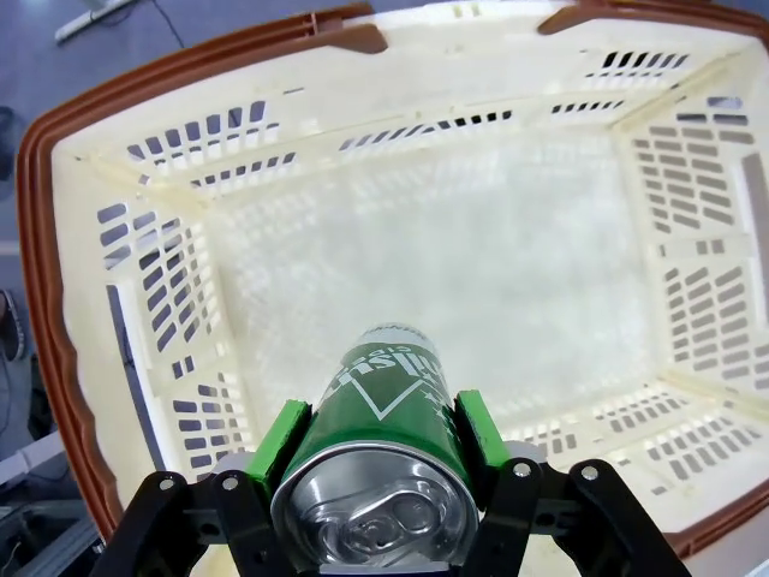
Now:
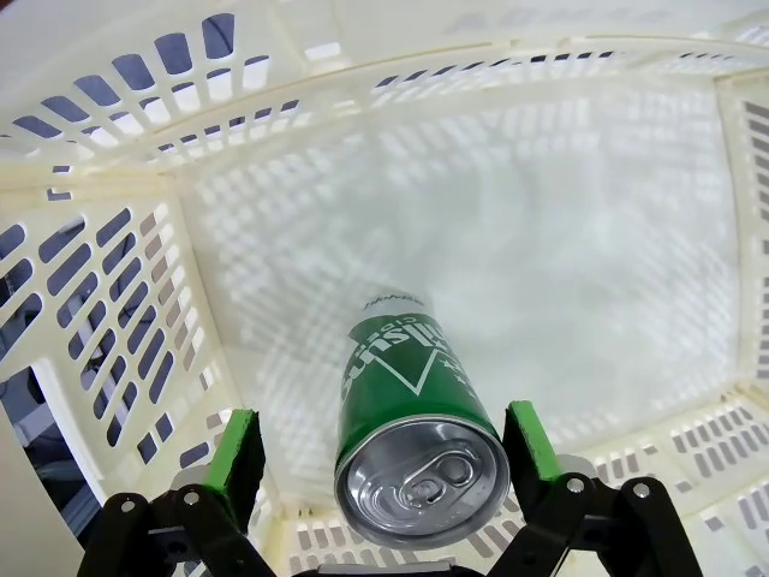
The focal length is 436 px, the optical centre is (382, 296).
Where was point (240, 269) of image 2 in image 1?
[249, 274]
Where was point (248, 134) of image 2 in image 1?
[261, 176]
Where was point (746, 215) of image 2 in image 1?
[641, 227]
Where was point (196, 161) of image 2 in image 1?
[222, 197]
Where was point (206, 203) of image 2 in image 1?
[228, 226]
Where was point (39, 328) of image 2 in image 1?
[129, 263]
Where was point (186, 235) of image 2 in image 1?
[213, 247]
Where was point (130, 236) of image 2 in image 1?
[179, 235]
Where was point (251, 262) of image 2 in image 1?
[257, 269]
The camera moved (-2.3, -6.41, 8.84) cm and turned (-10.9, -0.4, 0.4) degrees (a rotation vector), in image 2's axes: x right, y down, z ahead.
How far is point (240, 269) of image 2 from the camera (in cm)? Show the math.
In image 1: (249, 274)
Lens distortion: small
Without the rotation = (249, 274) rotated by (10.9, 0.4, -0.4) degrees = (248, 190)
Parallax in y = 190 − 269 = -79 px
Pixels from centre = 190 − 296 = -106 px
Depth = (focal length × move down − pixels from centre × move ahead) ÷ parallax = (436 × (-6.41) − (-106) × 8.84) ÷ (-79) = (-2794.76 − (-937.04)) ÷ (-79) = -1857.72 ÷ (-79) = 23.5 cm
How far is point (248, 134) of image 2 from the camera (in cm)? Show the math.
In image 1: (261, 176)
Lens distortion: too large to triangulate
Depth ≈ 19.9 cm
